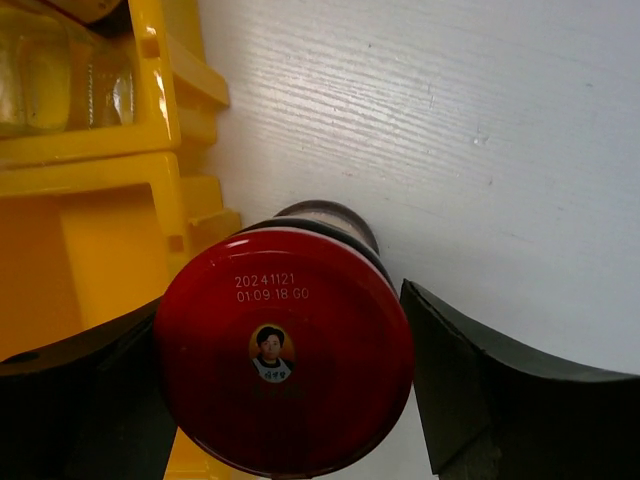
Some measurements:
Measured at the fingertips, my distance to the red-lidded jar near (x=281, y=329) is 0.058 metres.
